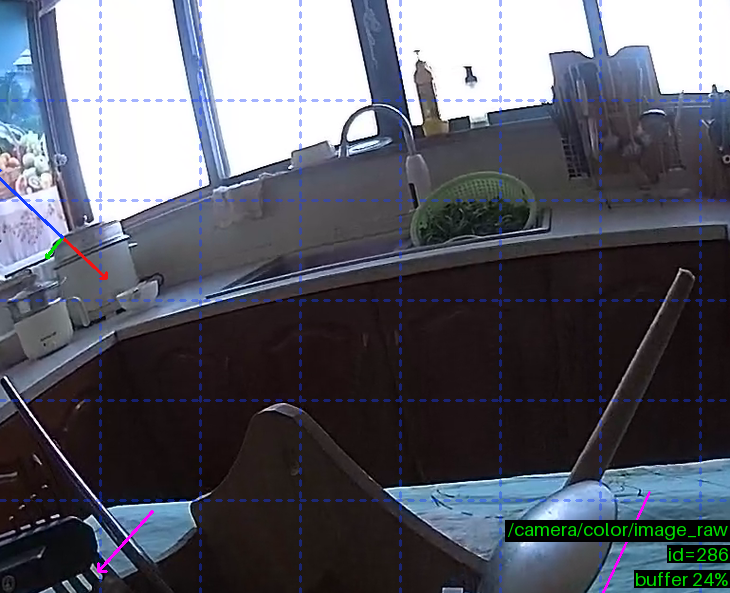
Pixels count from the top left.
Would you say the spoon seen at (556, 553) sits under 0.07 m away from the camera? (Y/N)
N
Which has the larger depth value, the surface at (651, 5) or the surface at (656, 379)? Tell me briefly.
The surface at (651, 5) sits farther back.
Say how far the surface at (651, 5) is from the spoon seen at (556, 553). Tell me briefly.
They're about 1.88 m apart.
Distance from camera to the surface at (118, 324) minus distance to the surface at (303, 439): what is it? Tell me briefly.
1.34 m, approximately.
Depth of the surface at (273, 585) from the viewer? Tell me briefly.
0.17 m from the camera.
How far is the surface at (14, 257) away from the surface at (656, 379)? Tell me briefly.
Around 2.08 m.
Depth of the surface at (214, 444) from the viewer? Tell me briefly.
I'd say 1.42 m.
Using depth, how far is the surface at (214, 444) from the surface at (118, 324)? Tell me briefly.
Close to 0.43 m.
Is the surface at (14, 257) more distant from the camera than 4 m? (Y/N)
N
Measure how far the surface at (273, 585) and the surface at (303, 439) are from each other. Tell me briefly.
About 0.06 m apart.
